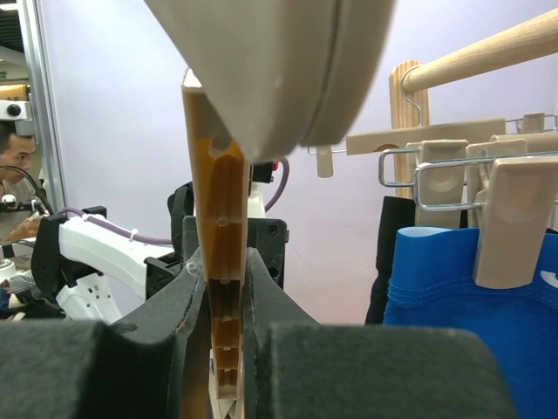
Prompt: What's the z-distance of the blue underwear at 506,323 from the camera?
Response: 6.1 inches.

Prompt: In this picture, how far from the camera is the spot at pixel 119,107?
Response: 28.7 inches.

Prompt: How far off is the spot at pixel 350,23 from whoever took this picture?
Response: 1.8 inches.

Prompt: Give me the range from the camera to the spot at pixel 228,333.
Response: 4.6 inches.

